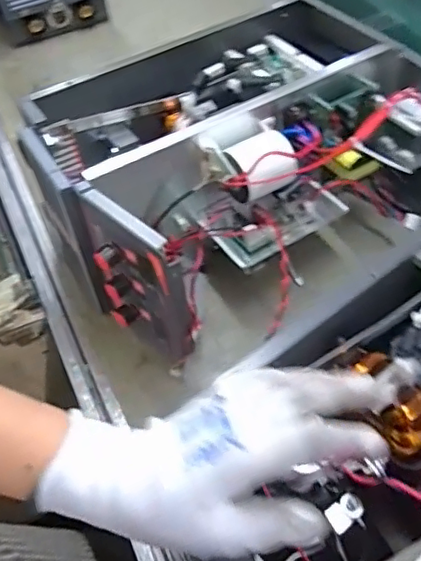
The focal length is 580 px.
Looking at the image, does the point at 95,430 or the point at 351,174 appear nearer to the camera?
the point at 95,430

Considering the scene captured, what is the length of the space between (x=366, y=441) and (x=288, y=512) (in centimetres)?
5.7

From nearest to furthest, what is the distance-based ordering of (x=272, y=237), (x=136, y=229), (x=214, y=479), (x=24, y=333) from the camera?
(x=214, y=479) → (x=136, y=229) → (x=272, y=237) → (x=24, y=333)

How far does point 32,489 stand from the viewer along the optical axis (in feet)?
1.036

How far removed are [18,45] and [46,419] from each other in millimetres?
1002

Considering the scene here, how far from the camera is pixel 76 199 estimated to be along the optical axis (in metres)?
0.552

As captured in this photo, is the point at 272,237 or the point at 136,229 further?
the point at 272,237

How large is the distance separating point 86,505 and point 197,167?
1.321 feet

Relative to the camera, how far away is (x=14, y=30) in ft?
3.610

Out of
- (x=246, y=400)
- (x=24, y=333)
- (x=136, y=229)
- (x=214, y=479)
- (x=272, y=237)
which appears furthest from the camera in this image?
(x=24, y=333)

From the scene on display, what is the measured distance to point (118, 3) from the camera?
1.406 meters

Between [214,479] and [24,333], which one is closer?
[214,479]

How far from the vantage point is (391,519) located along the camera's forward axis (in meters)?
0.553

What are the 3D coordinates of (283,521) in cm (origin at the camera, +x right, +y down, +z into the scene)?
(3.8, 12.6, 31.3)

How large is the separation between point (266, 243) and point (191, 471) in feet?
1.209

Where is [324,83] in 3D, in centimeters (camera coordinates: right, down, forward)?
(13.2, -23.0, 66.0)

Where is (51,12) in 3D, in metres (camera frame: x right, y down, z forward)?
(-0.306, -0.516, 1.085)

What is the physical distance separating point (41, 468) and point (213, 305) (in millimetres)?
433

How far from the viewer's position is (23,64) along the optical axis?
110.1 cm

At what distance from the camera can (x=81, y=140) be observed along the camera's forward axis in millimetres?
736

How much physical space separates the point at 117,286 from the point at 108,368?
0.127m

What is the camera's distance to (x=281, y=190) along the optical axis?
673 mm

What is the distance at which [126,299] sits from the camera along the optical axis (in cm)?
60.3
